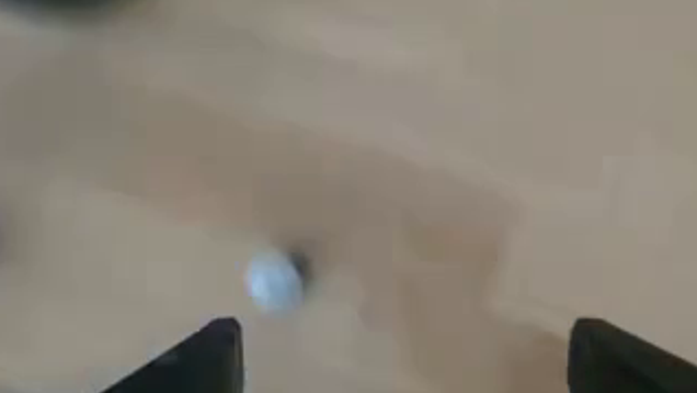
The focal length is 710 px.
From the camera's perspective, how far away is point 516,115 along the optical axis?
275 millimetres

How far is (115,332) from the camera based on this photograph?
30.2 cm

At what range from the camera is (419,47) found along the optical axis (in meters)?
0.281

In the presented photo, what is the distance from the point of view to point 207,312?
0.295m

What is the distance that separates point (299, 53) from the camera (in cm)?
28.9

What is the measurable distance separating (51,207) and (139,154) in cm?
4.6

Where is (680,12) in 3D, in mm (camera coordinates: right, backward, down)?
(124, -265, -68)

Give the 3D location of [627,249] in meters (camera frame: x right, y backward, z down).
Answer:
(0.107, -0.268, 0.020)

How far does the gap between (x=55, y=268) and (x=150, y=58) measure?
0.325ft

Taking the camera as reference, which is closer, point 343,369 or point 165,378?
point 165,378

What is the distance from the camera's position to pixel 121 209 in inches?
11.85

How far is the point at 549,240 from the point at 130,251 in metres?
0.172

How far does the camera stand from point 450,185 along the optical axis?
0.279 meters

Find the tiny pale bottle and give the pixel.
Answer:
(275, 282)

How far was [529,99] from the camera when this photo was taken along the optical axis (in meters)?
0.274

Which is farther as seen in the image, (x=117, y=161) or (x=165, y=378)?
(x=117, y=161)

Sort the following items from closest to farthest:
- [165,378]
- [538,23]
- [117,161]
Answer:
[165,378] < [538,23] < [117,161]

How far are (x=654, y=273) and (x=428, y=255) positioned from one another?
0.086m
